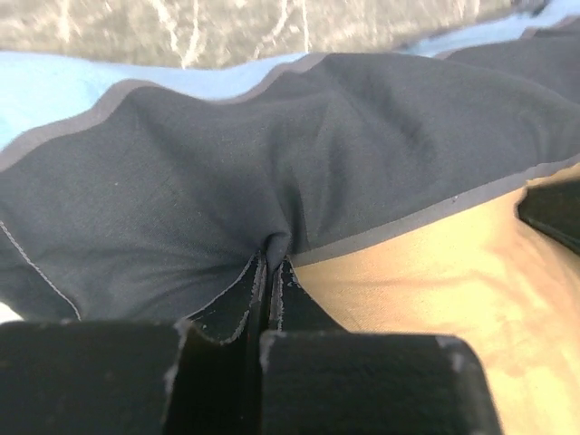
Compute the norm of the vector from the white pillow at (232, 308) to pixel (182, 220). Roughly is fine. This photo doesn't show any white pillow.
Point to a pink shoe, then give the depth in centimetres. I can't answer that: there isn't a pink shoe in the photo.
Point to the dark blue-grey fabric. (381, 154)
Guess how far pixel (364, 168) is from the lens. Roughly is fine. 17 cm
